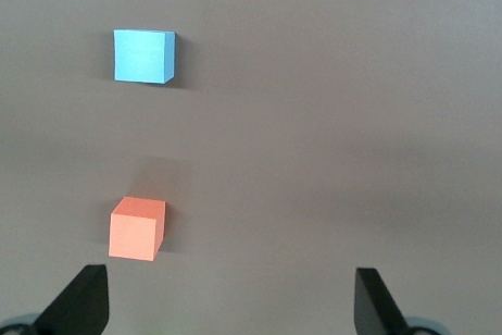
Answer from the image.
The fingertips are 420 mm off the table.
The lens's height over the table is 565 mm.
